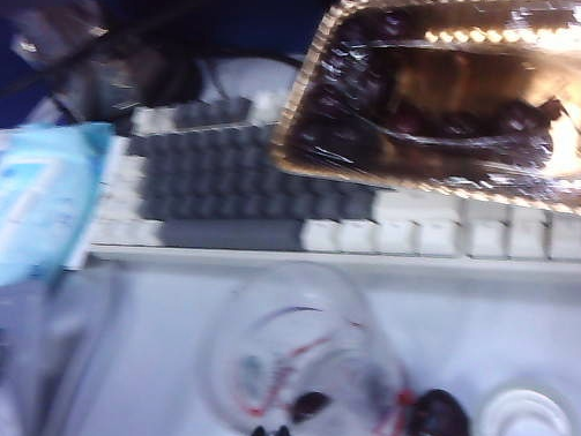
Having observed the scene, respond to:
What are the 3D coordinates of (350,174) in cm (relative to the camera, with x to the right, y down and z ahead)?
(3.4, -2.5, 29.9)

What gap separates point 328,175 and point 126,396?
0.201 metres

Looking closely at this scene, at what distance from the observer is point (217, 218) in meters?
0.364

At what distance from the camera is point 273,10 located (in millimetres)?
480

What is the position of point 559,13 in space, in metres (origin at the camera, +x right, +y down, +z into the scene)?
(0.143, -0.109, 0.275)

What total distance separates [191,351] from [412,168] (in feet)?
0.628

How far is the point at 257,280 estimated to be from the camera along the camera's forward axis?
1.209ft

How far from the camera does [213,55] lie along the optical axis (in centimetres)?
55.3

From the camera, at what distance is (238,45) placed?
0.529 m

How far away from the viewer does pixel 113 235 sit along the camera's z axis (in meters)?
0.412

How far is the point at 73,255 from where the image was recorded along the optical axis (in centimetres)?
44.8

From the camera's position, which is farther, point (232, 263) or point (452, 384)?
point (232, 263)

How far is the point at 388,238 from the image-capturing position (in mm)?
294

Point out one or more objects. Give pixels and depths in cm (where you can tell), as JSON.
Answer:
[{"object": "cherry", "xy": [439, 420], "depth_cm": 24.3}, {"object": "glass", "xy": [303, 373]}]

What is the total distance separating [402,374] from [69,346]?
260 mm

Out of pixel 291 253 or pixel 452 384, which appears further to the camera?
pixel 291 253

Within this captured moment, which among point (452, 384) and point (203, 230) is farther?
point (203, 230)

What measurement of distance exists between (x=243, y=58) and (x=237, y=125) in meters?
0.172
